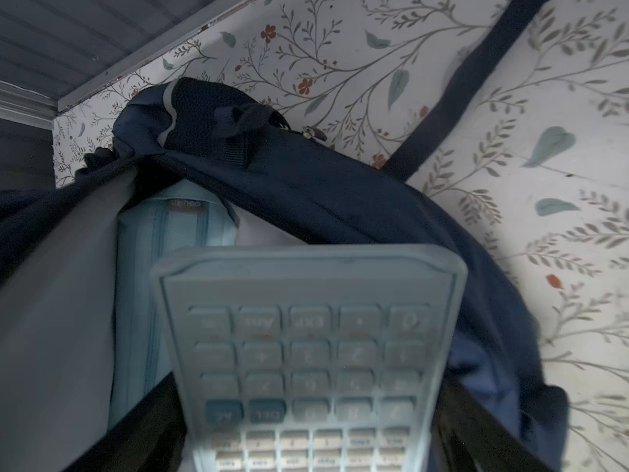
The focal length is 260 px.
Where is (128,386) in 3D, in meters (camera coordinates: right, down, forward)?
(-0.123, 0.092, 0.176)

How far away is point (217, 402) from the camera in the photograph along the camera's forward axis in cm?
7.4

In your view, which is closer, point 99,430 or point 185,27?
point 99,430

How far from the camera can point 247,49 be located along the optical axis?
295 mm

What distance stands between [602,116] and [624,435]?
0.624ft

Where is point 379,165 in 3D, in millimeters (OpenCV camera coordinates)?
(58, -59, 234)

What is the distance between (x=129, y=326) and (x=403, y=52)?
0.934 ft

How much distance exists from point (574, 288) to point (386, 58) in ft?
0.709

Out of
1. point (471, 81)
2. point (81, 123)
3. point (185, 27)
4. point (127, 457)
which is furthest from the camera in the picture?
point (81, 123)

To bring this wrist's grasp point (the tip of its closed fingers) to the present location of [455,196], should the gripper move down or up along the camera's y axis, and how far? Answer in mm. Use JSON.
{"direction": "up", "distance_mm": 79}

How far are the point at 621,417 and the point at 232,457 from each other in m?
0.241

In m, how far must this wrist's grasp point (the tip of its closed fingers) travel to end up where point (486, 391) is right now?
0.087

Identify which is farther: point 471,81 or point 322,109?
point 322,109

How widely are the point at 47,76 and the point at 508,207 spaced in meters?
0.668

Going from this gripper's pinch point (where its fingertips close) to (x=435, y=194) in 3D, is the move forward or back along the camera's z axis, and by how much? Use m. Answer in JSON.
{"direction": "forward", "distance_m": 0.118}

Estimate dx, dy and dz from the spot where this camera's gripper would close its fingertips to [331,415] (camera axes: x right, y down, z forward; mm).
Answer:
(4, -2, -20)

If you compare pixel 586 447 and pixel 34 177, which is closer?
pixel 586 447

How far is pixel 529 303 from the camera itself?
18.8 centimetres

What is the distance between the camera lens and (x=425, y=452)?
84mm

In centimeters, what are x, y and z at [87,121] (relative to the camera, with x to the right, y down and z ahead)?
(-38.4, -18.1, 44.7)

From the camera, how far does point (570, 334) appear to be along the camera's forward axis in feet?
0.587

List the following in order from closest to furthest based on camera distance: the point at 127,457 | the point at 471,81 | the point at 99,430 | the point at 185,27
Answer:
the point at 127,457 → the point at 99,430 → the point at 471,81 → the point at 185,27

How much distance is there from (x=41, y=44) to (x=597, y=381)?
68.2cm

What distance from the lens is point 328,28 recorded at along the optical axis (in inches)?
9.93

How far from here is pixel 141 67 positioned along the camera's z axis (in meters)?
0.381

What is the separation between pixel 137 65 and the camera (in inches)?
15.36

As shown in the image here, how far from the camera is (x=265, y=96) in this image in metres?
0.286
